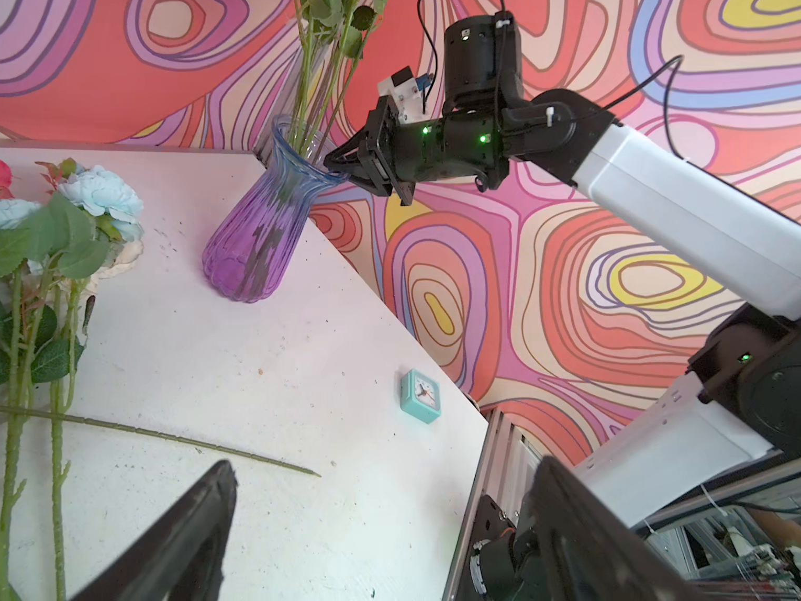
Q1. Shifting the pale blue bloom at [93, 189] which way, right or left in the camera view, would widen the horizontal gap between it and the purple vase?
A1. left

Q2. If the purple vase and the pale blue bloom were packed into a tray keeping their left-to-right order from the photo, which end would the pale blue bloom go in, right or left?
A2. left

